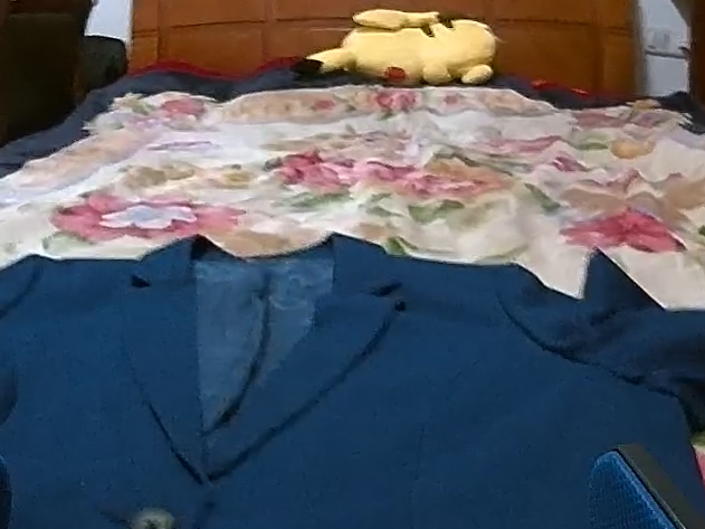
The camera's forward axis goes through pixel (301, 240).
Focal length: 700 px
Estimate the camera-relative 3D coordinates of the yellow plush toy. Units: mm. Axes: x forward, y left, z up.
[1587, -287, 493]
